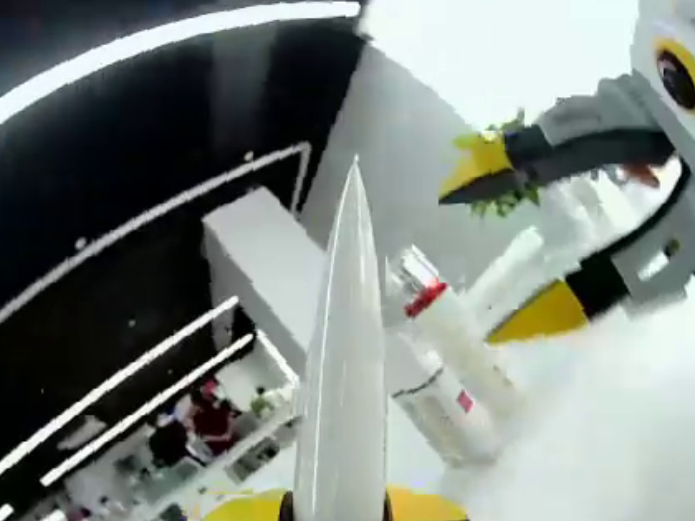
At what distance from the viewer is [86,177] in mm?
1896

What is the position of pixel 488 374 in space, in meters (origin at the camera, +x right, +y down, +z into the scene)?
(0.127, 0.096, 0.282)

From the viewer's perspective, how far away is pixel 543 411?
0.850 feet

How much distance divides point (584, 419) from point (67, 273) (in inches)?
126.09

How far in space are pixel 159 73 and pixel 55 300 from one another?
2092mm

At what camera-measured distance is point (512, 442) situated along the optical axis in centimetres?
24.7

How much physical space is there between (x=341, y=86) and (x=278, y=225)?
55.38 inches

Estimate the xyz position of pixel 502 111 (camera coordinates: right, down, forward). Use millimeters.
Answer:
(1035, -1045, 2070)

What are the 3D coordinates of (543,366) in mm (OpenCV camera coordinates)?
(230, 111, 350)

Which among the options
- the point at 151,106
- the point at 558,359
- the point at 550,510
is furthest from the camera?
the point at 151,106

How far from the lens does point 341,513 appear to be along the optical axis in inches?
2.78

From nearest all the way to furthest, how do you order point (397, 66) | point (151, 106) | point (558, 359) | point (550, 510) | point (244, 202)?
1. point (550, 510)
2. point (558, 359)
3. point (151, 106)
4. point (397, 66)
5. point (244, 202)

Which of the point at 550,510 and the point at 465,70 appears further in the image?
the point at 465,70

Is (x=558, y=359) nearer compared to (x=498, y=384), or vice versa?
(x=498, y=384)

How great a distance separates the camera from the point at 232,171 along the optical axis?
2.863m

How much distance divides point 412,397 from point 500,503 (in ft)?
0.371

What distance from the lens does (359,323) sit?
0.105 metres

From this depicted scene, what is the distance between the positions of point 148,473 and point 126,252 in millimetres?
2792

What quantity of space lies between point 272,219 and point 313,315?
0.967 meters

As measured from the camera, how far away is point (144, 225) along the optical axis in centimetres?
260.1

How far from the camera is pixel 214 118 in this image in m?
2.344

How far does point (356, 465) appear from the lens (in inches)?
3.09
